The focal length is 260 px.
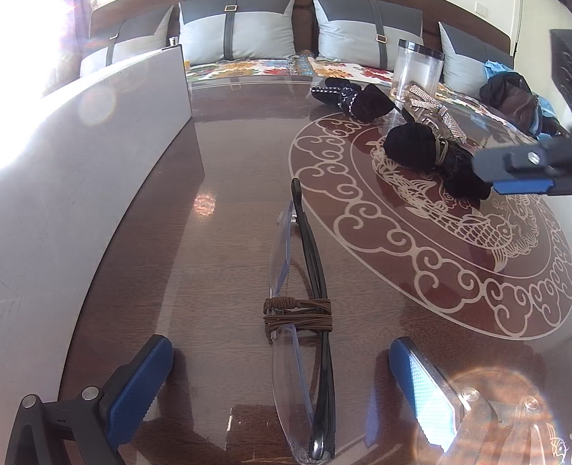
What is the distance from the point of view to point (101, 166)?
0.13 meters

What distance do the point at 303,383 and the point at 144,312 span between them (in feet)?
0.29

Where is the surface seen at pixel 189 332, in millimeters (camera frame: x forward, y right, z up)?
(112, -47, -48)

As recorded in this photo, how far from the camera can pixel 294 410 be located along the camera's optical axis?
0.09 metres

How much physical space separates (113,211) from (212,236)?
0.257ft

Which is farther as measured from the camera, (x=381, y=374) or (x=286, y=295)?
(x=286, y=295)

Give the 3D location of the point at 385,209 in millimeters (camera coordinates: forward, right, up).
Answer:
(176, 71, 18)

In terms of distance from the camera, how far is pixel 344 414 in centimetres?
8.8

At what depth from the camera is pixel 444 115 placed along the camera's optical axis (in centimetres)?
22.1

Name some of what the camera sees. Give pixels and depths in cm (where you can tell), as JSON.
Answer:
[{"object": "brown cord", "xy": [298, 313]}, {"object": "folded glasses", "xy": [307, 351]}, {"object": "bench", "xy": [210, 233], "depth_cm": 15.5}]

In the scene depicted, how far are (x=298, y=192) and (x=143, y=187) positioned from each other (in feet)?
0.42

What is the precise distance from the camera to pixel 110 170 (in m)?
0.14

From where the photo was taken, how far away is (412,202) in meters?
0.18

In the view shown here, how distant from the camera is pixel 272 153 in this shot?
0.22 meters

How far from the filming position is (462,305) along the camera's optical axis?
0.12 meters

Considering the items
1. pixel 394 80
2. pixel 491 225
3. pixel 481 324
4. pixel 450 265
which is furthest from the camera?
pixel 394 80

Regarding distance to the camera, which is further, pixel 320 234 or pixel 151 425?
pixel 320 234

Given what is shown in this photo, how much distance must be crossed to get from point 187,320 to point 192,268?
0.105ft
